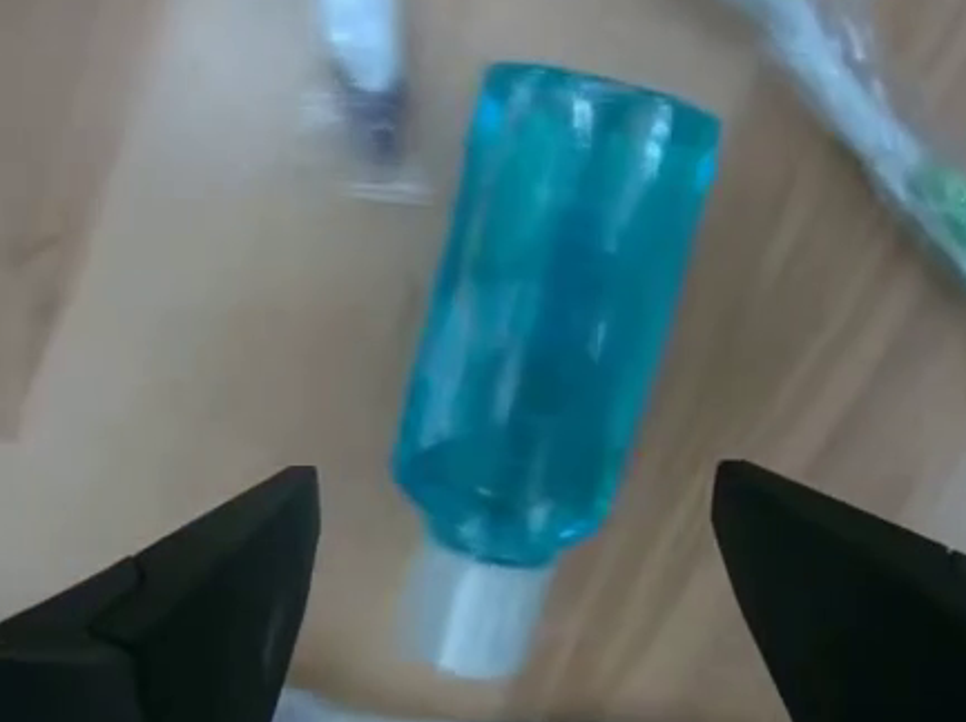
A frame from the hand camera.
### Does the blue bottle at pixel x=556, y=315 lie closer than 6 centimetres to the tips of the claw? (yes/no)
Yes

